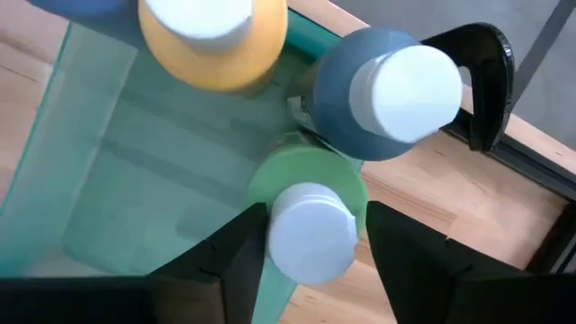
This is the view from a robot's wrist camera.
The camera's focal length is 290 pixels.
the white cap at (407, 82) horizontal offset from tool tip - 1.7 centimetres right.
